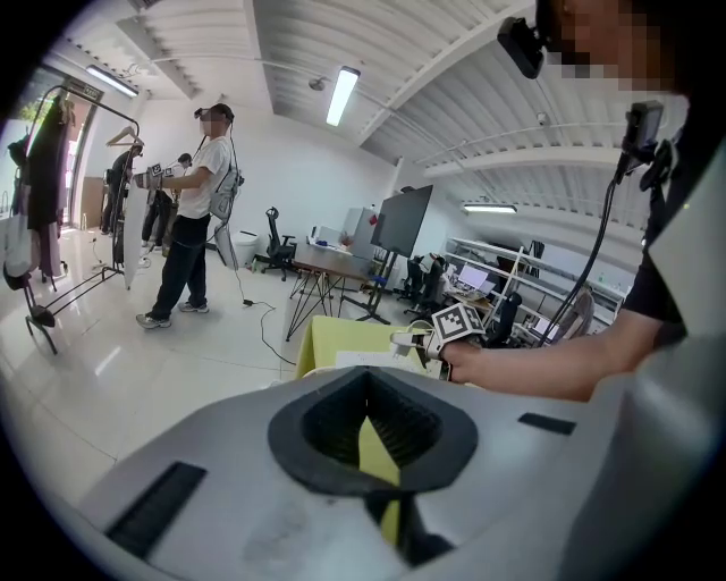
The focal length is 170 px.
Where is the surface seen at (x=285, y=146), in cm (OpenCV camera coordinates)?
(-139.6, -248.8, 237.4)

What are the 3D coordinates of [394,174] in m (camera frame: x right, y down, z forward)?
(0.622, -2.351, 3.158)

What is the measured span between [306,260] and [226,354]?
3.112ft

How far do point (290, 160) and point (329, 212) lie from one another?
120.0 cm

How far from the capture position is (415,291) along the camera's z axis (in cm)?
324.9

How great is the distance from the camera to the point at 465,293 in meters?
2.794

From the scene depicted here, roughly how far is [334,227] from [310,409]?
11.263 ft

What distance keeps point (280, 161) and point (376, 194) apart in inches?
75.43

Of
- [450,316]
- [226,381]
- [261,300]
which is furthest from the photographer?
[261,300]

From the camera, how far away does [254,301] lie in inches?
70.79

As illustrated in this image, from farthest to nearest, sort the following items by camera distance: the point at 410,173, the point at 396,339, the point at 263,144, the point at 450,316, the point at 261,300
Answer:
the point at 410,173
the point at 263,144
the point at 261,300
the point at 396,339
the point at 450,316

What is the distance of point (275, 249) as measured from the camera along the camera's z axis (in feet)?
7.937

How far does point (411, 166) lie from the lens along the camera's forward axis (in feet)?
10.101

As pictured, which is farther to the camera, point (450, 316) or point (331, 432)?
point (450, 316)

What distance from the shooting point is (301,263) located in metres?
1.163

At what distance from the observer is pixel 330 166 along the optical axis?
109.31 inches

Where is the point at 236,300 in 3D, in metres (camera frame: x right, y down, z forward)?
(-1.437, 0.146, 1.668)

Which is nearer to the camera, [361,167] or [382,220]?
[382,220]

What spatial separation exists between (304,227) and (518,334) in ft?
13.393

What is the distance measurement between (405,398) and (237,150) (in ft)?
12.689

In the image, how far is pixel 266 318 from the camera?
1.616 meters

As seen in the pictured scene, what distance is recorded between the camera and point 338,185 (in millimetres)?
2956

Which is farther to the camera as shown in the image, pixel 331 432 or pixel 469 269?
pixel 469 269
